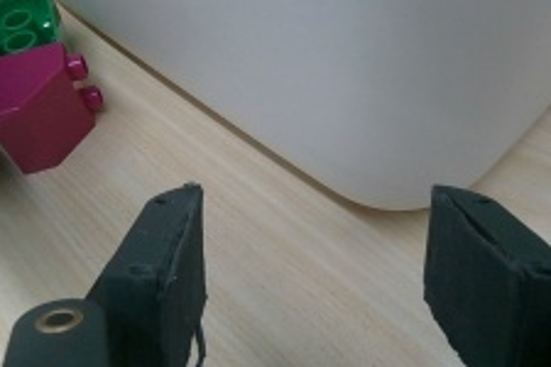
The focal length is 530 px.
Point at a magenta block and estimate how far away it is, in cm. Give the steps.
Position in the image: (40, 108)
Endpoints: (15, 55), (65, 154)
Size in pixels = √((65 − 15)² + (154 − 55)²) = 111 px
Real size ≈ 3.9 cm
Depth = focal length × real size ÷ size in pixels = 530 × 3.9 ÷ 111 = 18.6 cm
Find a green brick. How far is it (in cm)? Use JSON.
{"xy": [18, 20], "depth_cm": 22.7}
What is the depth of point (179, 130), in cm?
20.5
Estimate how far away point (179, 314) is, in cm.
8.1
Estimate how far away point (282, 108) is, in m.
0.15
